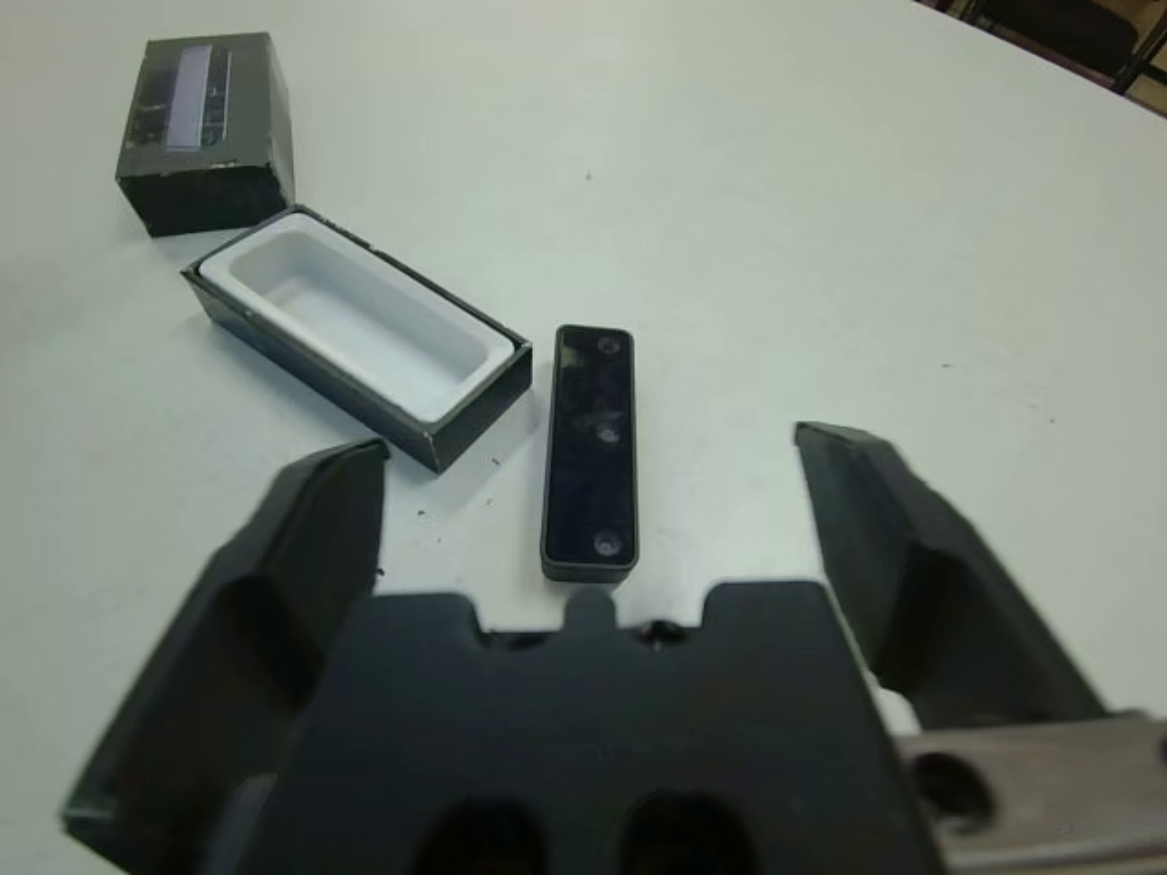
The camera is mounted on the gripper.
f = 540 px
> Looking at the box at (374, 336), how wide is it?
51 millimeters
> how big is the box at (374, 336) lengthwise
109 millimeters
